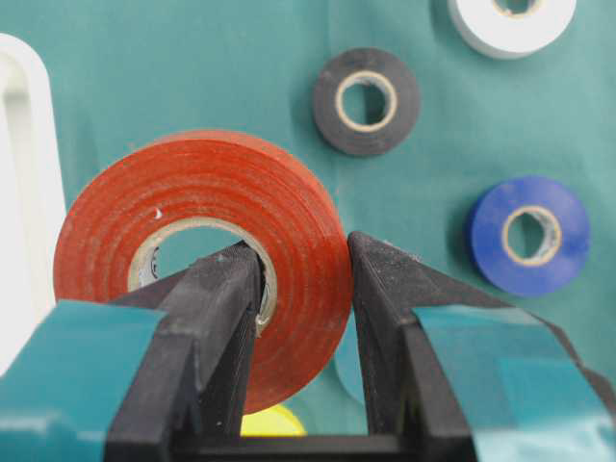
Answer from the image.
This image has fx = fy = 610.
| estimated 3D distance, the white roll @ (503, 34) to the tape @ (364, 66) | 9.2 centimetres. |
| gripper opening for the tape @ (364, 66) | 6.7 centimetres. |
